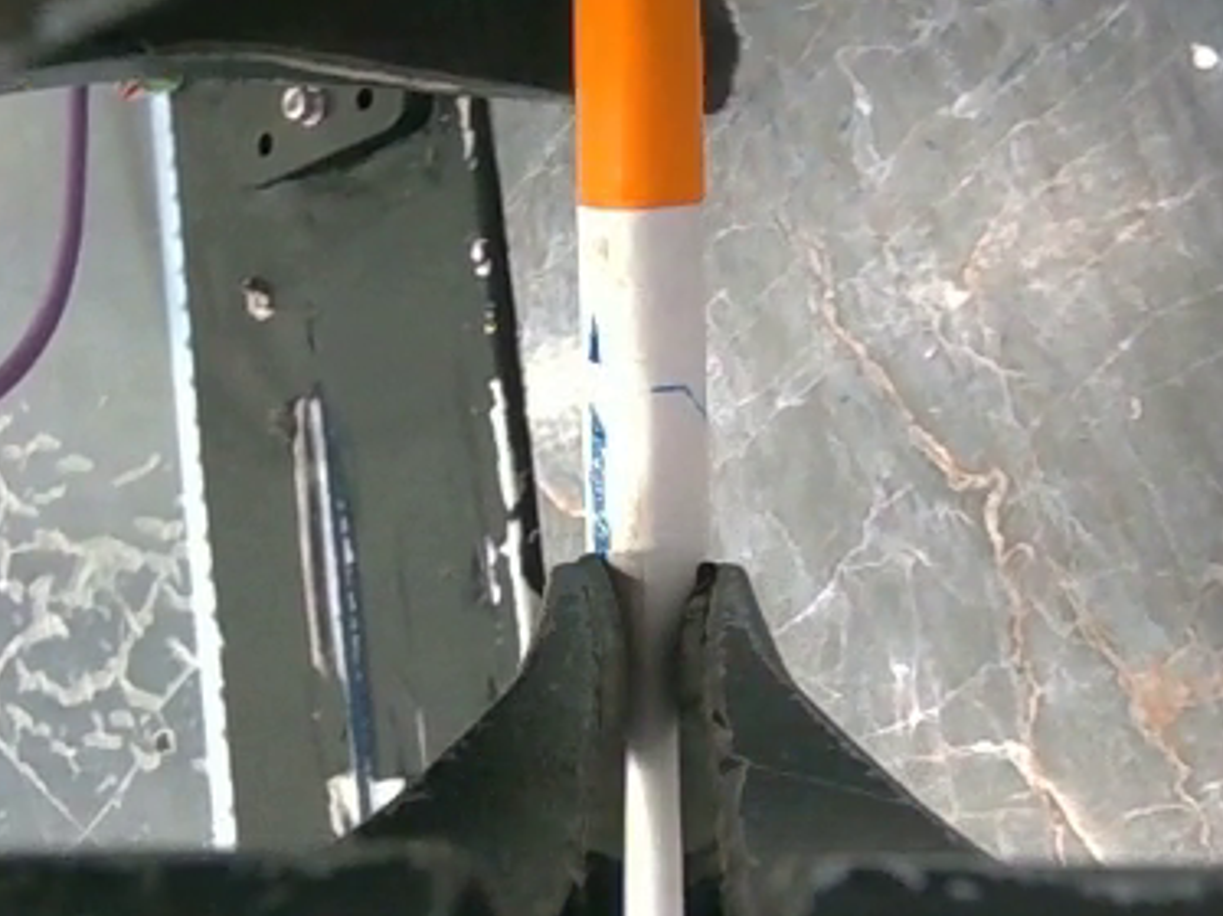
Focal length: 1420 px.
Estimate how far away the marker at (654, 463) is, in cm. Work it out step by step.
Real span ≈ 1.2 cm
Endpoints: (589, 465), (707, 463)
Apparent span = √((707 - 589)² + (465 - 463)²) = 118 px
Depth = focal length · real span / apparent span = 1420 · 1.2 / 118 = 14.4 cm
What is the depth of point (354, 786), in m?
0.353
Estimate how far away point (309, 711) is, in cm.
36.6
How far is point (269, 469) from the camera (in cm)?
37.5
